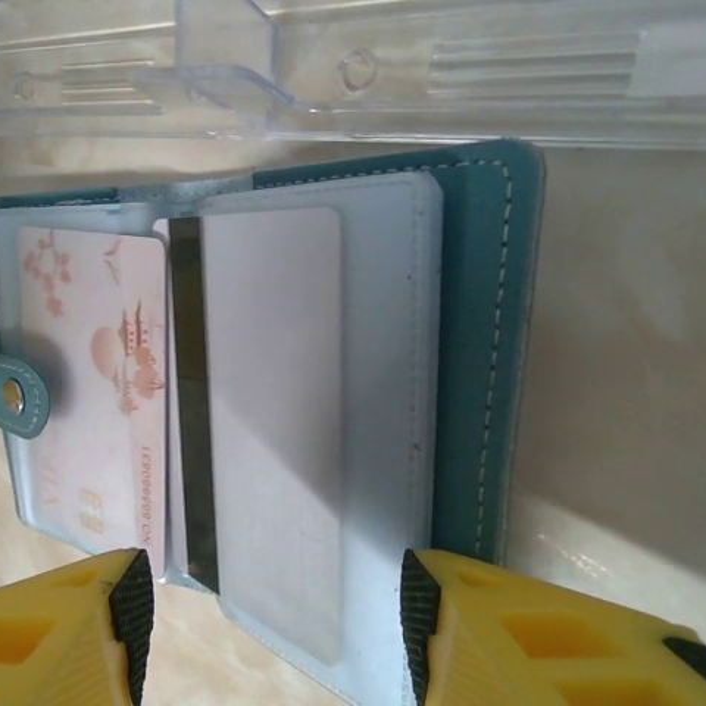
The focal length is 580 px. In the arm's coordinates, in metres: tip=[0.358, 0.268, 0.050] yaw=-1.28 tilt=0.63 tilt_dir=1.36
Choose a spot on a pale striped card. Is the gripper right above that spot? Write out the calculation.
Pale striped card: at (266, 412)
Spot straight below the gripper: (326, 536)
Gap right in the picture ≈ -0.015 m
Gap up in the picture ≈ 0.021 m
Picture right, in the arm's axes = (cos(yaw), sin(yaw)) = (cos(-1.28), sin(-1.28)) = (0.287, -0.958)
Picture up, in the arm's axes = (-sin(yaw), cos(yaw)) = (0.958, 0.287)
Move = gap right · picture right + gap up · picture up = -0.015 · (0.287, -0.958) + 0.021 · (0.958, 0.287) = (0.016, 0.020) m
Goal = tip + move = (0.358, 0.268) + (0.016, 0.020) = (0.374, 0.288) m
Length of the move = √(0.016² + 0.020²) = 0.026 m
Lined up (within 0.02 m)? 0.026 ≥ 0.02, so no
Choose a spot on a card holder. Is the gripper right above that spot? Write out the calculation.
Card holder: at (487, 353)
Spot straight below the gripper: (326, 536)
Gap right in the picture ≈ 0.026 m
Gap up in the picture ≈ 0.036 m
Picture right, in the arm's axes = (cos(yaw), sin(yaw)) = (cos(-1.28), sin(-1.28)) = (0.287, -0.958)
Picture up, in the arm's axes = (-sin(yaw), cos(yaw)) = (0.958, 0.287)
Move = gap right · picture right + gap up · picture up = 0.026 · (0.287, -0.958) + 0.036 · (0.958, 0.287) = (0.042, -0.015) m
Goal = tip + move = (0.358, 0.268) + (0.042, -0.015) = (0.400, 0.253) m
Length of the move = √(0.042² + (-0.015)²) = 0.045 m
Lined up (within 0.02 m)? 0.045 ≥ 0.02, so no
